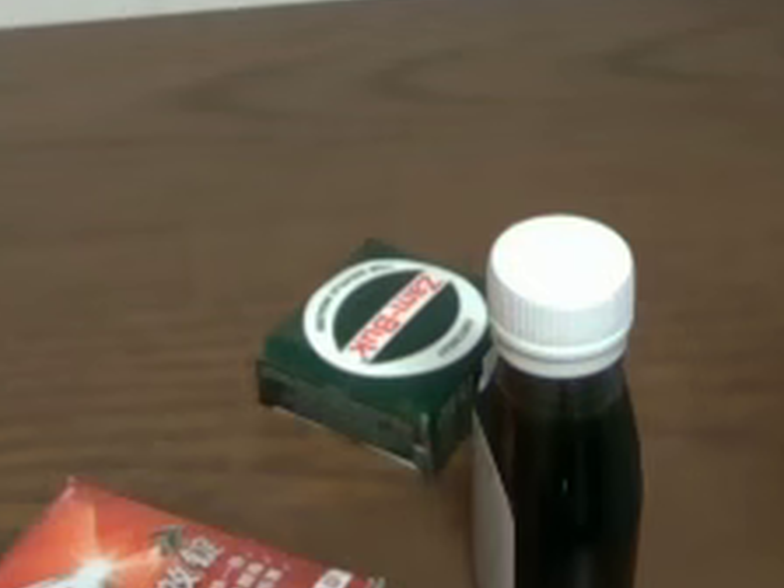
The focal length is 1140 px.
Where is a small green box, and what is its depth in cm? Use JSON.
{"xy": [372, 358], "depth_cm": 33.5}
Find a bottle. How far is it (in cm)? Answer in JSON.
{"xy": [558, 439], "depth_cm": 23.5}
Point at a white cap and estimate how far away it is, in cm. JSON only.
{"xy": [558, 274], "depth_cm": 22.5}
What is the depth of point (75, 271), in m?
0.420
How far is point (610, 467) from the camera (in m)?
0.240
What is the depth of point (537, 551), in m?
0.245
